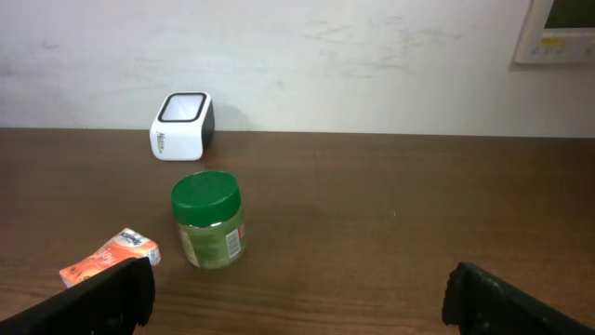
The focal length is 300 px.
Q: Can you estimate how long the jar at [205, 194] is (mm)?
A: 99mm end to end.
Q: Could you tell me the width of the jar at [205, 194] (mm)?
A: Roughly 63mm.
